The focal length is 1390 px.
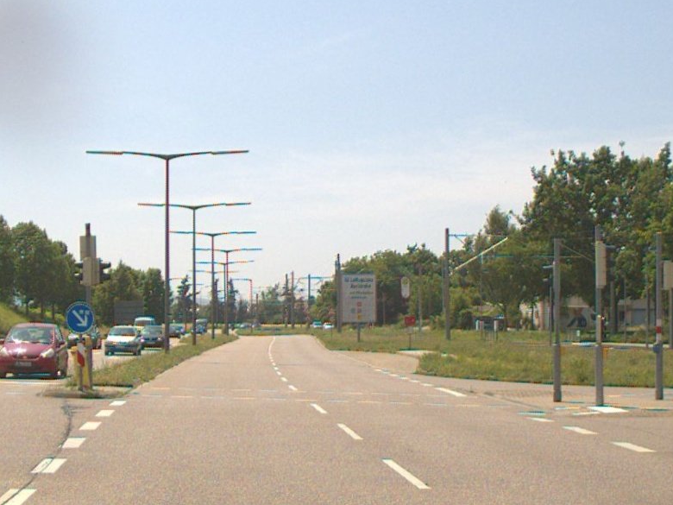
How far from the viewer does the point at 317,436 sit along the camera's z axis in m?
19.8

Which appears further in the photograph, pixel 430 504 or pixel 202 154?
pixel 202 154

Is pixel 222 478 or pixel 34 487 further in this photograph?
pixel 222 478

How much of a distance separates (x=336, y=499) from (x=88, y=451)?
17.8ft

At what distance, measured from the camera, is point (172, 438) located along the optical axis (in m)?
19.0

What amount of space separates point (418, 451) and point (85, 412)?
8.56 metres

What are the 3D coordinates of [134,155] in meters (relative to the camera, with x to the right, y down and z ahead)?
(-9.19, -4.19, 63.10)

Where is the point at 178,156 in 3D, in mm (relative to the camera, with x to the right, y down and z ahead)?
(-7229, -4155, 63359)

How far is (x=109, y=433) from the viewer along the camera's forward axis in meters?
19.7

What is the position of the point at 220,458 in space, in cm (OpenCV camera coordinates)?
(-135, 229, 1610)

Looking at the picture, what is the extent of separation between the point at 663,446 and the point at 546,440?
1.60m

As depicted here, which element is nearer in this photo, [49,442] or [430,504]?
[430,504]

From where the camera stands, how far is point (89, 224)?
1289 inches

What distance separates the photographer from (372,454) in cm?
1698

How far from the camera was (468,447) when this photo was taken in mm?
18309

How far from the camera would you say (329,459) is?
1630 centimetres

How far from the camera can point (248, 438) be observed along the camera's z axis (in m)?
19.3

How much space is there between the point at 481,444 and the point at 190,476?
5925 millimetres

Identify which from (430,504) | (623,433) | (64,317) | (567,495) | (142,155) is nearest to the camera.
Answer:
(430,504)

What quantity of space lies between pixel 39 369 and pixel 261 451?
22549mm

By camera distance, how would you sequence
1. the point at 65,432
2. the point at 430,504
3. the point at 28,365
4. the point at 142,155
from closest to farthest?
1. the point at 430,504
2. the point at 65,432
3. the point at 28,365
4. the point at 142,155

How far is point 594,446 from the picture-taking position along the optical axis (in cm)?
1886

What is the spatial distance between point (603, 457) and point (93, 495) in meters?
7.12
